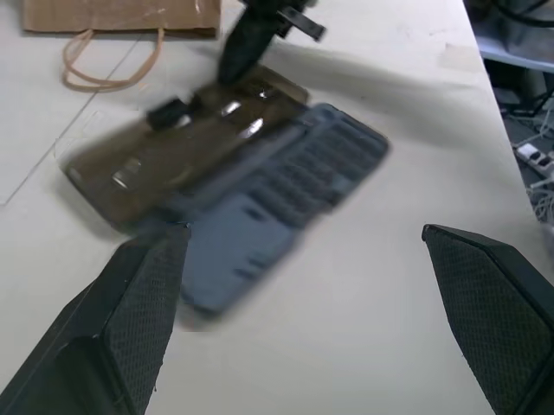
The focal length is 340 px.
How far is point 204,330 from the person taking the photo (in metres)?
0.193

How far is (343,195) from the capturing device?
0.257 metres

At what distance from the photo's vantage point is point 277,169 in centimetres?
26.0

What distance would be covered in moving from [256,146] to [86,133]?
0.141 m

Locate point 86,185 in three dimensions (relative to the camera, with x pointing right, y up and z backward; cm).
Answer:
(-13.3, 1.7, -23.7)

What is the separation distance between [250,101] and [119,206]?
0.144m

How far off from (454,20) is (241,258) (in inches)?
18.64

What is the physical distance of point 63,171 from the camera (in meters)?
0.251

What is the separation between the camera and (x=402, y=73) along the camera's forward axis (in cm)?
37.0

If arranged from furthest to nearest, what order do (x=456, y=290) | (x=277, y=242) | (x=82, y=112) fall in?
(x=82, y=112)
(x=277, y=242)
(x=456, y=290)

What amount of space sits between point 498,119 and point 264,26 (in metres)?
0.249

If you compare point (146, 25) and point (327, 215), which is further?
point (146, 25)

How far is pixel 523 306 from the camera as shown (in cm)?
6.2

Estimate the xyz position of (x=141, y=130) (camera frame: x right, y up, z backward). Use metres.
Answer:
(-0.110, 0.064, -0.275)

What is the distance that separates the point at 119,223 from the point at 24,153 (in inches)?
4.31

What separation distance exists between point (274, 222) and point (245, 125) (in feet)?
0.320

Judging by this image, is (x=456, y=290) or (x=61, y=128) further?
(x=61, y=128)

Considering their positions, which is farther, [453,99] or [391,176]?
[453,99]

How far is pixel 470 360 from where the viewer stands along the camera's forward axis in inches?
3.12

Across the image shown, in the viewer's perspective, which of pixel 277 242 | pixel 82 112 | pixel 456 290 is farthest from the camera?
pixel 82 112

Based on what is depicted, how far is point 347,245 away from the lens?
23.4 cm

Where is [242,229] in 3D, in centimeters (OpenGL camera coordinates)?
(-2.3, -1.4, -22.6)

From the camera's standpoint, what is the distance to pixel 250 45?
11.50 inches
